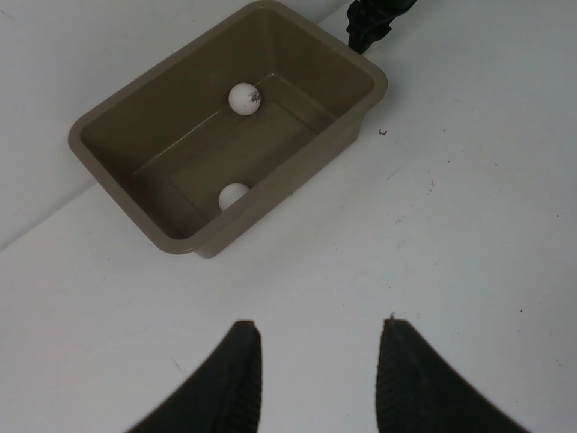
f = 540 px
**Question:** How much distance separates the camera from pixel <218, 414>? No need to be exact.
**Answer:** Somewhere near 8 cm.

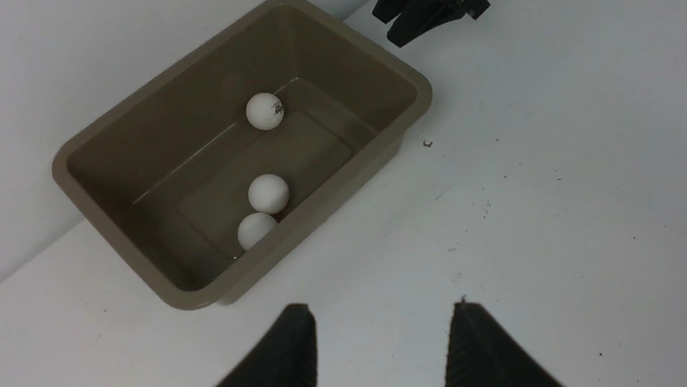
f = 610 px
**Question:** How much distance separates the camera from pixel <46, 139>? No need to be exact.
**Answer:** Somewhere near 56 cm.

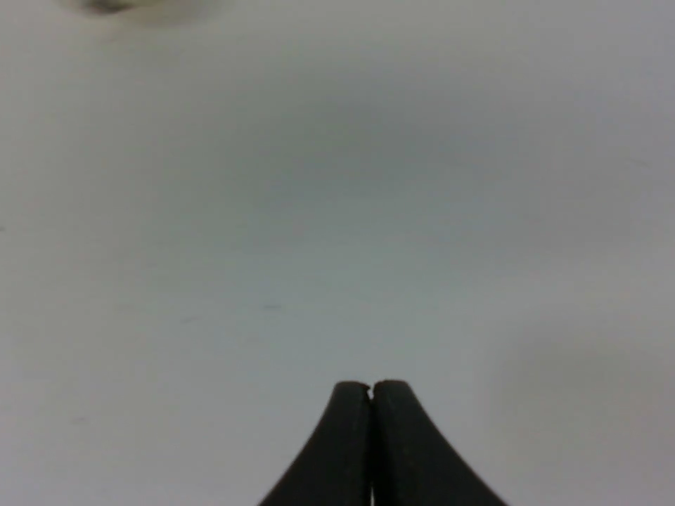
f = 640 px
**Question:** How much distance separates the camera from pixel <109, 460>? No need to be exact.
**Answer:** Somewhere near 19 cm.

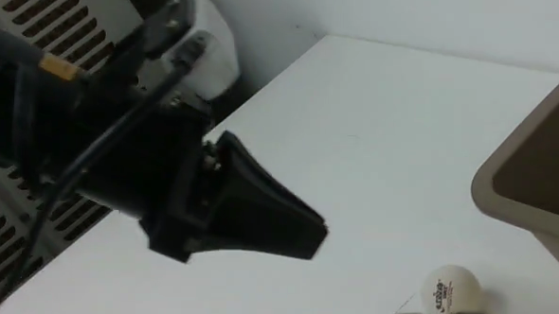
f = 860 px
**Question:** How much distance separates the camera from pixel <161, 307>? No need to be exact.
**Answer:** Somewhere near 73 cm.

